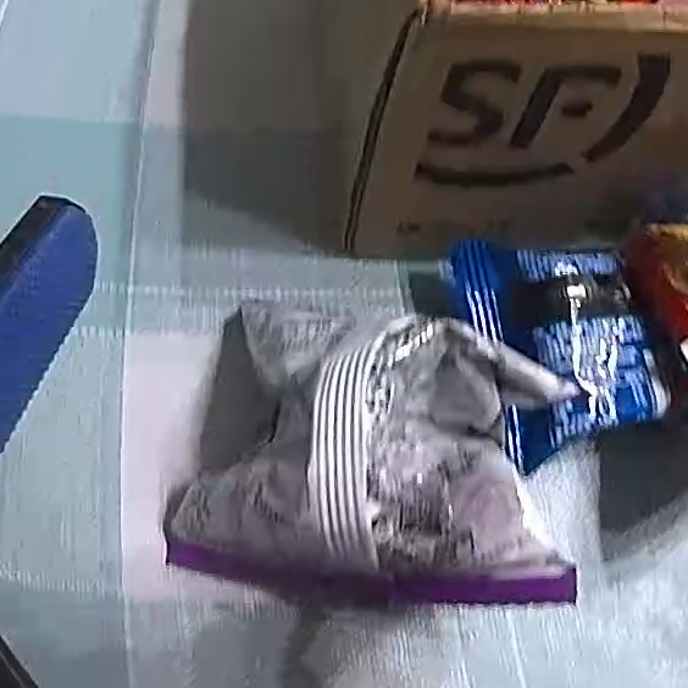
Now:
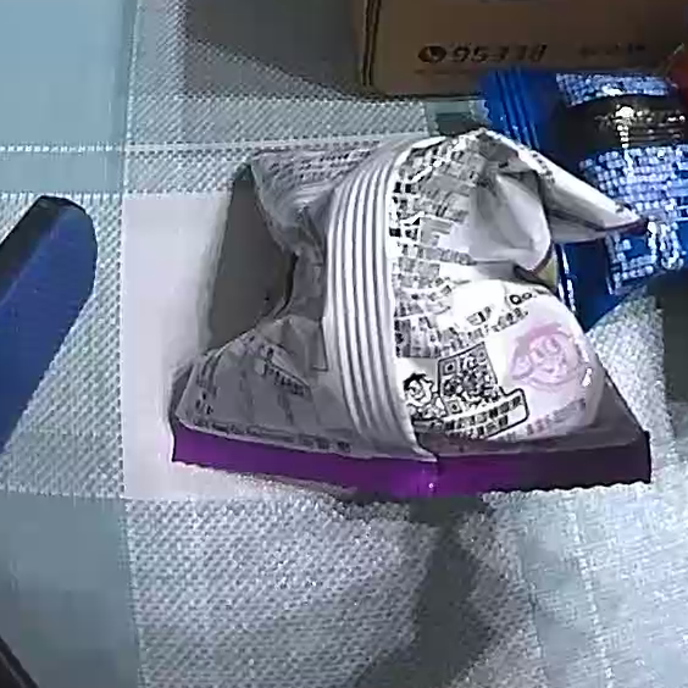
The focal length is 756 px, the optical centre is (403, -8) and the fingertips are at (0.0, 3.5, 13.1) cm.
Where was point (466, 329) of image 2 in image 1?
[426, 480]
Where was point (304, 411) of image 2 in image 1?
[287, 537]
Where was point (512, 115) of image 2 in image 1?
[477, 285]
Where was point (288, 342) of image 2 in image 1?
[275, 482]
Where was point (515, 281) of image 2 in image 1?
[469, 438]
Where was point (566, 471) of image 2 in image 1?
[505, 592]
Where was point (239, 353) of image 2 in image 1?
[232, 485]
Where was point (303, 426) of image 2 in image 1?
[284, 547]
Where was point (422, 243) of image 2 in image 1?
[392, 409]
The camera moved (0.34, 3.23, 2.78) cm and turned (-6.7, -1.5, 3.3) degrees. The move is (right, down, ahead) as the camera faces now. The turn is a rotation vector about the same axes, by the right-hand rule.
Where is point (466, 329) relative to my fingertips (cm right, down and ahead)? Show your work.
Same point in image 1: (426, 480)
Lens distortion: too large to triangulate
Depth ≈ 15.2 cm
Right of the camera ≈ 1.4 cm
Down from the camera ≈ 7.3 cm
From the fingertips = (right, down, depth) - fingertips = (1.4, 7.3, 15.2) - (0.0, 3.5, 13.1) = (1.4, 3.8, 2.1) cm
Between the fingers? no
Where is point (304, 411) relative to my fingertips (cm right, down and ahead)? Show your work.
Same point in image 1: (287, 537)
Lens distortion: too large to triangulate
Depth ≈ 14.5 cm
Right of the camera ≈ -2.2 cm
Down from the camera ≈ 9.1 cm
From the fingertips = (right, down, depth) - fingertips = (-2.2, 9.1, 14.5) - (0.0, 3.5, 13.1) = (-2.2, 5.6, 1.4) cm
Between the fingers? no
